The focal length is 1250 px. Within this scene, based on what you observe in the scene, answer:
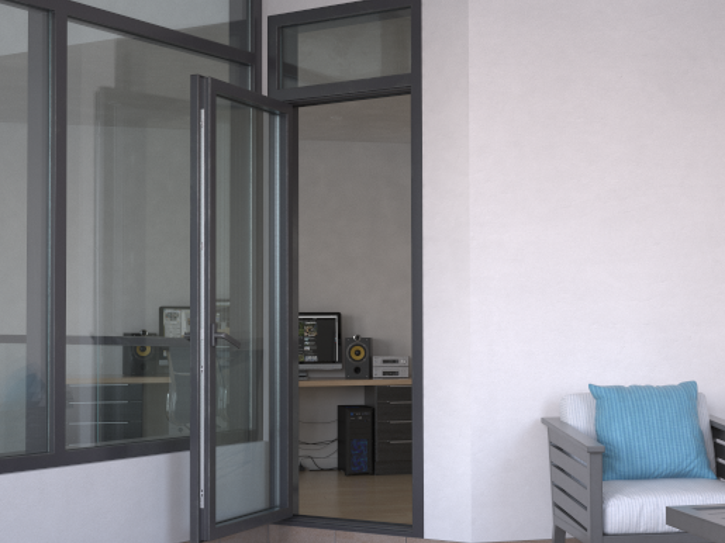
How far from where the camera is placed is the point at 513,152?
560 cm

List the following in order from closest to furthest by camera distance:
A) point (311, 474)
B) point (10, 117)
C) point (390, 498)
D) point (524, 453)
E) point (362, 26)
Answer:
point (10, 117) → point (524, 453) → point (362, 26) → point (390, 498) → point (311, 474)

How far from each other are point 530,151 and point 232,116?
1355 millimetres

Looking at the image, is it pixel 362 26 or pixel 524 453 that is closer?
pixel 524 453

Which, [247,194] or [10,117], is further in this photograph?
[247,194]

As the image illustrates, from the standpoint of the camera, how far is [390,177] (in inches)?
412

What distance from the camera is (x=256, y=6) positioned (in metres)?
6.25

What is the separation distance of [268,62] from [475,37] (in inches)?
46.0

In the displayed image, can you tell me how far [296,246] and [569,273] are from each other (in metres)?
1.44

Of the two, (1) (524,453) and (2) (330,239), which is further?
(2) (330,239)

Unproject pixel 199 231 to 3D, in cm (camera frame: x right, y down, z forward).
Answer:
(-70, -17, 547)

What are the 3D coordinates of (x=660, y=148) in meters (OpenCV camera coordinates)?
(1.39, -0.57, 5.72)

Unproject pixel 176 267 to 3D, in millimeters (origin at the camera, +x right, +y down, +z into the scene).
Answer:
(-839, -15, 5779)

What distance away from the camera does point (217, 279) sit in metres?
5.59

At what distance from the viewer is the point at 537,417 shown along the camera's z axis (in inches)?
219

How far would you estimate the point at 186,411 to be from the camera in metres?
5.80

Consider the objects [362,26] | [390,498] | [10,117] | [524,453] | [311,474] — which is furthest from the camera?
[311,474]

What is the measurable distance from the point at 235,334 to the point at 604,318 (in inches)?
66.1

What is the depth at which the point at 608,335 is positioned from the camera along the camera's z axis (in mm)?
5635

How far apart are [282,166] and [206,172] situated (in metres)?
0.70

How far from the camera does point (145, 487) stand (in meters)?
5.49

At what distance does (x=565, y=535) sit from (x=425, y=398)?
2.87ft

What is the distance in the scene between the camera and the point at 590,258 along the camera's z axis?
5.64m
